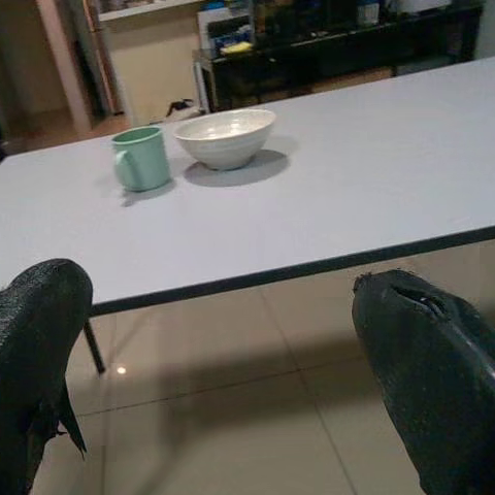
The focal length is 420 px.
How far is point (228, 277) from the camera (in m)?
0.374
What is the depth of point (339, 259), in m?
0.365
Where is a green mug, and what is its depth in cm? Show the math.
Location: (142, 164)
Opposite edges: (115, 164), (165, 154)
Apparent span = √((165 - 115)² + (164 - 154)²) = 51 px
Physical span ≈ 7.3 cm
Distance = focal length · physical span / apparent span = 420 · 7.3 / 51 = 60.1 cm
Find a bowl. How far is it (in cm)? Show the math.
Location: (225, 139)
Opposite edges: (184, 148), (268, 133)
Apparent span = √((268 - 184)² + (148 - 133)²) = 85 px
Physical span ≈ 11.8 cm
Distance = focal length · physical span / apparent span = 420 · 11.8 / 85 = 58.3 cm
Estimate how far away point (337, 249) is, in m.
0.379
